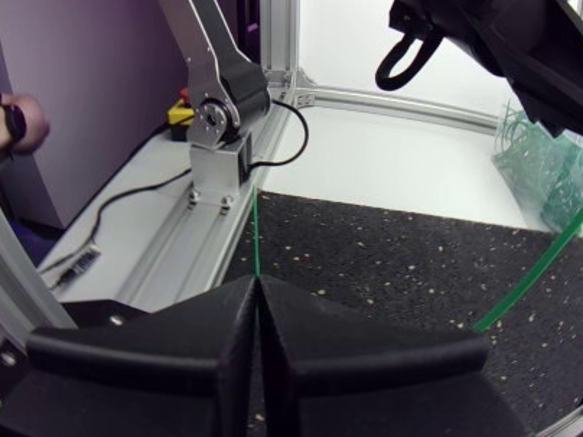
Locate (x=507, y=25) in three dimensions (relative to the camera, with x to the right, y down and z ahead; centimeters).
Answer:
(9.1, -7.6, 9.5)

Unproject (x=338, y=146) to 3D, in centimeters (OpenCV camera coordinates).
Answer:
(8.2, -12.4, 55.6)

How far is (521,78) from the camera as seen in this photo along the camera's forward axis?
110 mm

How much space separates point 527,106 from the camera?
0.411ft

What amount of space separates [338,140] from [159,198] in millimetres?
323

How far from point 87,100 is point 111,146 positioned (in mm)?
291

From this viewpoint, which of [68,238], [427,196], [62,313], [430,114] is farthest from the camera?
[430,114]

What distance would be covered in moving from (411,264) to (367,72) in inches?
19.44

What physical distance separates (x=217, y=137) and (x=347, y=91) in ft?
1.52

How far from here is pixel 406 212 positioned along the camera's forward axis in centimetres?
40.8

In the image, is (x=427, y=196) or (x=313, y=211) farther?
(x=427, y=196)

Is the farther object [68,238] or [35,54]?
[35,54]

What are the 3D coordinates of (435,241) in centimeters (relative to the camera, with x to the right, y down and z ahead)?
(17.4, 3.0, 37.1)

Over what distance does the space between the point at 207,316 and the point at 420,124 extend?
2.290 ft

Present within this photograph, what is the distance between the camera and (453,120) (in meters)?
0.66

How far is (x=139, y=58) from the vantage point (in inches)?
58.74

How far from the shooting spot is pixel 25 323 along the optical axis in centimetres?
10.2

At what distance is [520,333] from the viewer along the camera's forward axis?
0.27 m

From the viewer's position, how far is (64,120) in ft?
3.58

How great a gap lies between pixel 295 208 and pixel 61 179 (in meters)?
1.21

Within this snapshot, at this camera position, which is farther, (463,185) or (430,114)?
(430,114)

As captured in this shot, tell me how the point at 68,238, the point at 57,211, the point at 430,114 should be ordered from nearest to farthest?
1. the point at 68,238
2. the point at 430,114
3. the point at 57,211

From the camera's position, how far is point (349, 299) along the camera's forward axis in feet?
1.01
